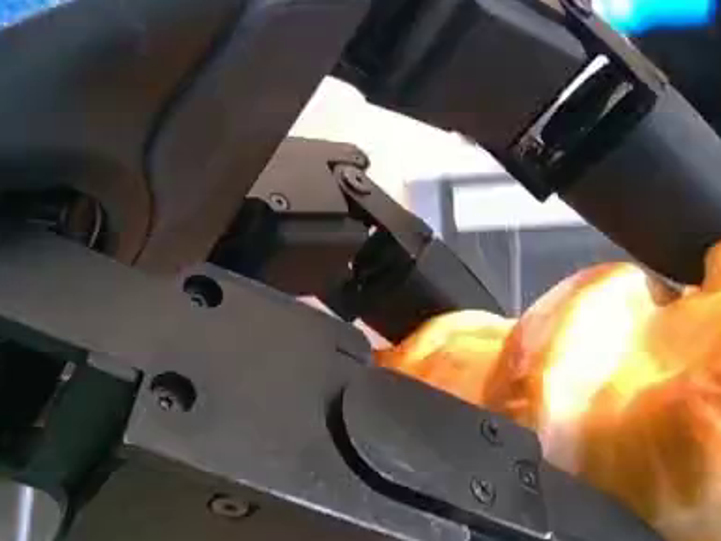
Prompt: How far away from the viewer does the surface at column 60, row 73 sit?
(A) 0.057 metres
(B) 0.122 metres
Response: A

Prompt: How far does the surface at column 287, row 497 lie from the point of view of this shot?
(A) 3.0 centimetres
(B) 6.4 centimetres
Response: B

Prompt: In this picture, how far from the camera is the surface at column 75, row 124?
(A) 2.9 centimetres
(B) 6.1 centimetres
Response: B

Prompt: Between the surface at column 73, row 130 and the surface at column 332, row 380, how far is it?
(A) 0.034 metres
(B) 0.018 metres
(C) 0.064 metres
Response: A

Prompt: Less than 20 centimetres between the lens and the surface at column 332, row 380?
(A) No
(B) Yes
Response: B

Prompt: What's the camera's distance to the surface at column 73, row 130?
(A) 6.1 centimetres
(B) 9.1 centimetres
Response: A

